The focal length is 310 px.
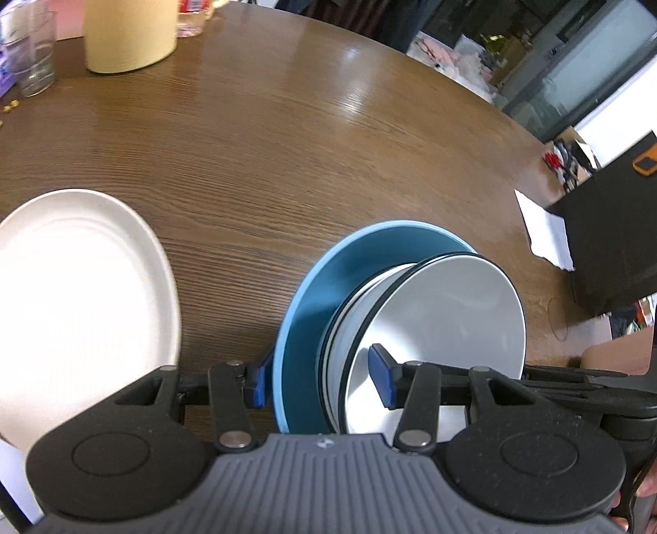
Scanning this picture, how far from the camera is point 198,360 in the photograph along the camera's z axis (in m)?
0.204

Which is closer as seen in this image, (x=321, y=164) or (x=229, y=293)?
(x=229, y=293)

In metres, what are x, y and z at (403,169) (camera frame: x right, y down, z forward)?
(0.095, -0.133, 0.365)

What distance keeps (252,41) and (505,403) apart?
540 millimetres

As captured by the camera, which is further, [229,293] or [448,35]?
[448,35]

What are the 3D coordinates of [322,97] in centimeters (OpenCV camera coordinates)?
(-0.7, -24.0, 36.8)

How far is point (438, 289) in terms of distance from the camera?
0.162 meters

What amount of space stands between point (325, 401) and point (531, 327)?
0.366 meters

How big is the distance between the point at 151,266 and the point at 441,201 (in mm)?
336

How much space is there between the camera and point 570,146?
6.119 ft

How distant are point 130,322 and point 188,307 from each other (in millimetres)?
48

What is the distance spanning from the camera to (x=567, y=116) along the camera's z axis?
1.813 meters

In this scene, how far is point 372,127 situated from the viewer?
0.378 m

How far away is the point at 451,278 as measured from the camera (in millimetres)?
153

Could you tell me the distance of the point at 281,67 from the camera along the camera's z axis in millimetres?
368

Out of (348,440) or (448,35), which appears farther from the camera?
(448,35)

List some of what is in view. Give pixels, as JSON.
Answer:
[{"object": "glass", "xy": [33, 62]}, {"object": "black box", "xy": [616, 230]}, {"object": "blue plate", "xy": [312, 304]}]

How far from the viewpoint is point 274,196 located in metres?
0.280
